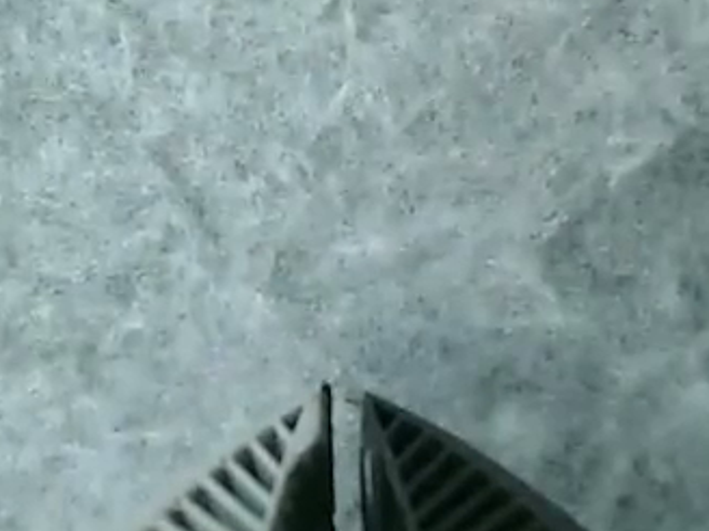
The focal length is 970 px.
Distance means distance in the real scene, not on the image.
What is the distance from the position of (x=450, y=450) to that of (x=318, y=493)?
0.02 metres

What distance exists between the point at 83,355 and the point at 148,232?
0.02 metres

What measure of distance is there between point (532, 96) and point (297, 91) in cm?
4.1

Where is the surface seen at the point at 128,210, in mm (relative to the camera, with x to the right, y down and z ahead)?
(-38, -9, 169)

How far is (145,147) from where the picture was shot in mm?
172

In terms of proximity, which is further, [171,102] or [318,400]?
[171,102]

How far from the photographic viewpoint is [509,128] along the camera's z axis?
165 millimetres

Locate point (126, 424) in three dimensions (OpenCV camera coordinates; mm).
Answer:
(-36, 25, 158)

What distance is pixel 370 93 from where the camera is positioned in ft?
0.56

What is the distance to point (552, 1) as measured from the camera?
172mm

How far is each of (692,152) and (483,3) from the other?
1.80 inches

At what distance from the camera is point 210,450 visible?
15.4 centimetres

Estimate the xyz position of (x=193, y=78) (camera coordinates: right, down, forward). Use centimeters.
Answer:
(-2.8, -3.3, 17.5)

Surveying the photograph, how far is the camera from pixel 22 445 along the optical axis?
160 millimetres

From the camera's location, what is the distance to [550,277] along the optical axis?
0.15 metres

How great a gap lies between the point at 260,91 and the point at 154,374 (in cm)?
5.2

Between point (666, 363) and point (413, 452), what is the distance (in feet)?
0.17

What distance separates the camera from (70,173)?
173mm

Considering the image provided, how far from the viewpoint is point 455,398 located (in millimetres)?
151
